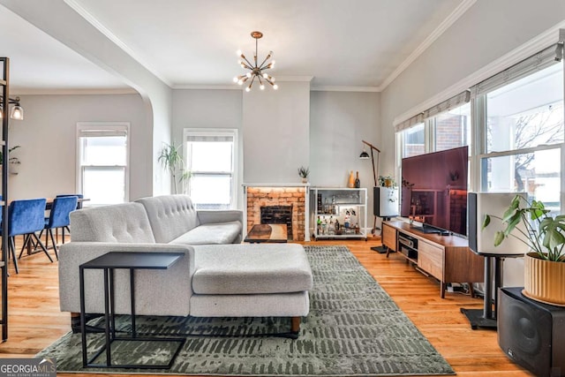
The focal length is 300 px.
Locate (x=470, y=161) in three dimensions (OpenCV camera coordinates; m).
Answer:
(1.89, -0.28, 3.01)

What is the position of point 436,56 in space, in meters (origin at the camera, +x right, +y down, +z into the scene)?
(1.88, -1.61, 3.63)

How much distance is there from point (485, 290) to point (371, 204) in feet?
12.0

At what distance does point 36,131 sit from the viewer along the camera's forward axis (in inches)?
221

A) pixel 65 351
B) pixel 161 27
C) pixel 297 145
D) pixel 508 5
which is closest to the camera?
pixel 65 351

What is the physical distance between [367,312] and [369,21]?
3091 mm

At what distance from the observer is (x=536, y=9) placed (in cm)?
218

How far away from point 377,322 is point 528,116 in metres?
2.04

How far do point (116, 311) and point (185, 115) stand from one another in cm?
446

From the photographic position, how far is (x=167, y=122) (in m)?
5.57

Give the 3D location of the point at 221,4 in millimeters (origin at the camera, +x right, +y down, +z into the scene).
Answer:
(-636, -1903, 3090)

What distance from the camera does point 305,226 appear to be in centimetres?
532

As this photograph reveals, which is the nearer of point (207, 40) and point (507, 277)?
point (507, 277)

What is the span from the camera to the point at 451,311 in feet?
8.18

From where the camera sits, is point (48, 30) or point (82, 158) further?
point (82, 158)

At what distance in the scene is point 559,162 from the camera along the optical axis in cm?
210

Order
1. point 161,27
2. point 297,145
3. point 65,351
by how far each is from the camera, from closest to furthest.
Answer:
point 65,351 → point 161,27 → point 297,145

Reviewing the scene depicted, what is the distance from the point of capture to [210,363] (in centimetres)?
177

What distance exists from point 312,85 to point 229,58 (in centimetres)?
182

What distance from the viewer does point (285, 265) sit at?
84.5 inches

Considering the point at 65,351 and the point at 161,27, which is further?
the point at 161,27

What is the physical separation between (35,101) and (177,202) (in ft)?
13.8

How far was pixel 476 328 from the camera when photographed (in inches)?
86.0
